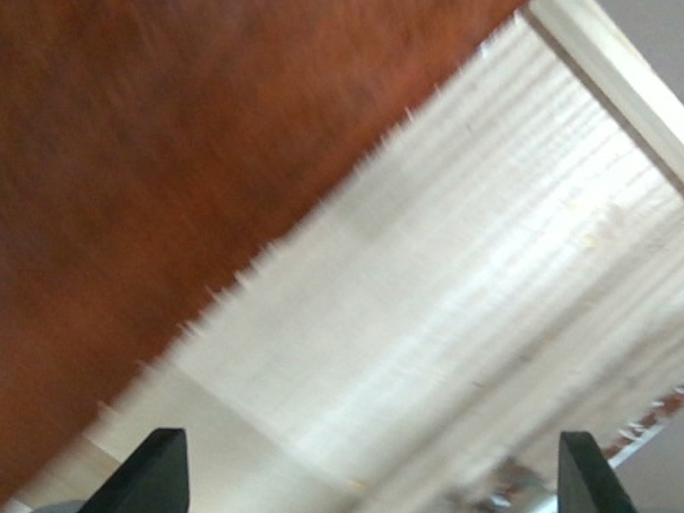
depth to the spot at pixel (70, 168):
0.204 m
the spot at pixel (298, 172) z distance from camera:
0.196 m
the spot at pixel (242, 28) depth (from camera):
0.185 m
